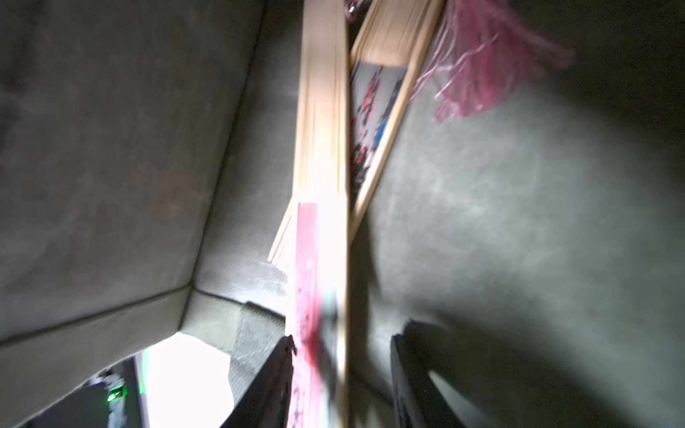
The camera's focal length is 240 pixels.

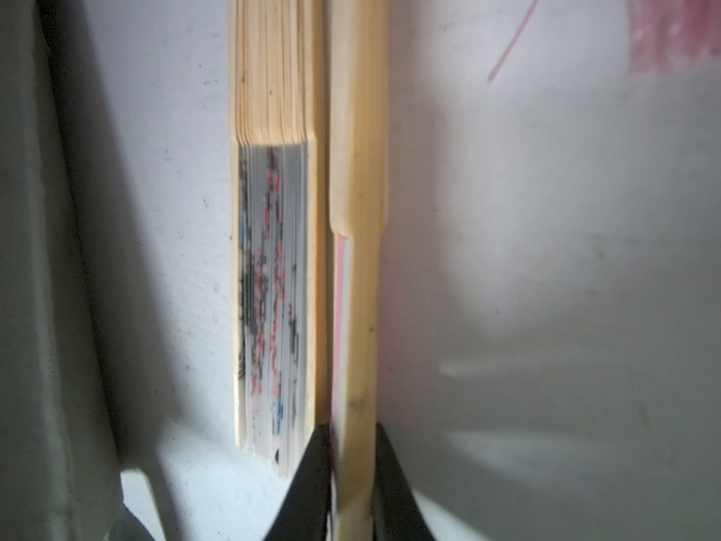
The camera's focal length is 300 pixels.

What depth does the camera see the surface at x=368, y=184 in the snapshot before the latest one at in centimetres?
10.0 cm

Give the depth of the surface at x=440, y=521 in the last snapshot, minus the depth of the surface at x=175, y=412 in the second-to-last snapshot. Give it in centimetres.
-10.1 cm

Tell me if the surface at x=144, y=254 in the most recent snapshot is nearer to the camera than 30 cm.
Yes

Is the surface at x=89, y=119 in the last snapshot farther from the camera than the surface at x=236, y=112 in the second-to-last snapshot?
Yes

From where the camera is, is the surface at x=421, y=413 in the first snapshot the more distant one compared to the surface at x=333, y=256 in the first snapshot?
No

